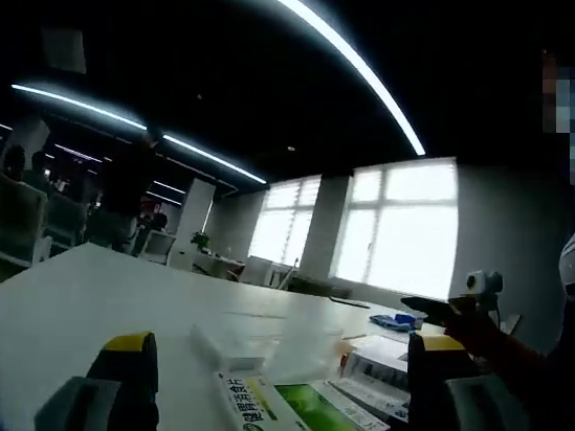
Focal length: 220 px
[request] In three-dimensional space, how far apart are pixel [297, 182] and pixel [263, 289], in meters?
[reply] About 3.567 m.
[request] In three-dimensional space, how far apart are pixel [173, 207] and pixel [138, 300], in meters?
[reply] About 5.832 m.
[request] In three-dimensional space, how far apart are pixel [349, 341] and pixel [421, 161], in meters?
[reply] About 2.935 m.
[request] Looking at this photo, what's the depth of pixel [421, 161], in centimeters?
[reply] 260.7 cm.
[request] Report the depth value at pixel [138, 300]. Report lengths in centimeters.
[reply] 38.2 cm from the camera.
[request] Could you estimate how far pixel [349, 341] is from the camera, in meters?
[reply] It's about 0.466 m away.
